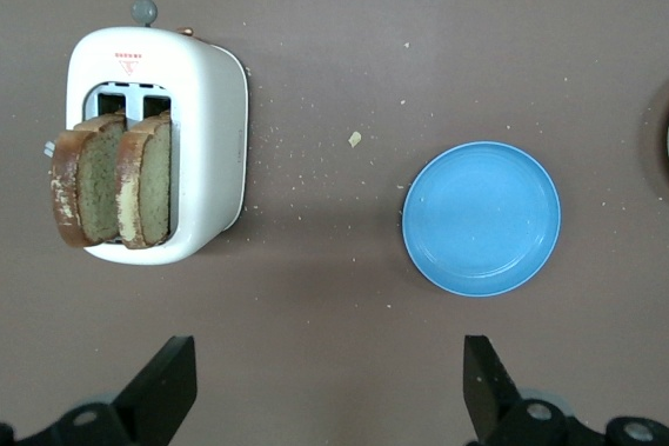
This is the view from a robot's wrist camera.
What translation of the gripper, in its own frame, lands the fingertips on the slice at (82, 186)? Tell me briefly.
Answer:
You'd move 0.207 m left, 0.035 m up and 0.193 m forward.
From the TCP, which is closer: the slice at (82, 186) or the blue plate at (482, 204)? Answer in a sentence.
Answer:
Of the slice at (82, 186) and the blue plate at (482, 204), the one with less distance to the fingertips is the slice.
